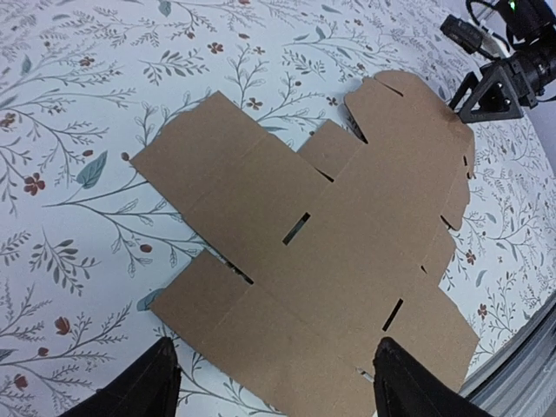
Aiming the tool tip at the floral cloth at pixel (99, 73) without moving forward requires 16.0 cm left and 10.2 cm up.
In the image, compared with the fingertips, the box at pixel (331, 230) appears higher.
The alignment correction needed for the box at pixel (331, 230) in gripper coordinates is 4.3 cm right and 2.9 cm down.
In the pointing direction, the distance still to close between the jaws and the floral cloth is 18.3 cm.
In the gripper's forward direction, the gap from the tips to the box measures 13.9 cm.
